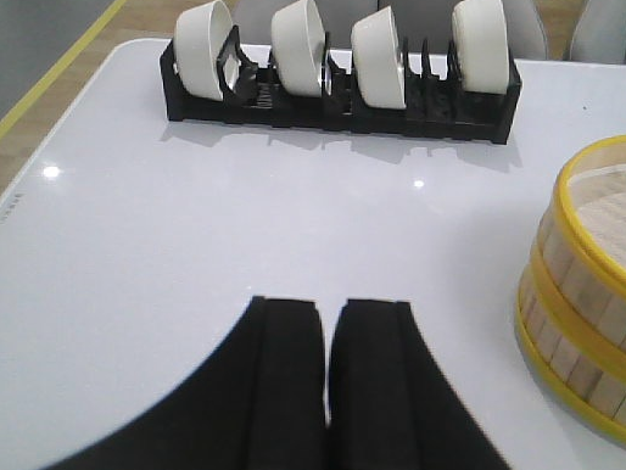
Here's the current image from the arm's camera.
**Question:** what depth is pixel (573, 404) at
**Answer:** 43.0 cm.

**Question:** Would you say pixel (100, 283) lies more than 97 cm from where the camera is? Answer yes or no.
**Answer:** No.

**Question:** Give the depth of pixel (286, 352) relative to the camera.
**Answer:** 9.8 cm.

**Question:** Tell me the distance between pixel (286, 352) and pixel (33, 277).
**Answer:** 48.9 cm.

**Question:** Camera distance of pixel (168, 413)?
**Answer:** 7.9 cm.

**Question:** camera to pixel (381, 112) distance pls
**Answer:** 69.5 cm.

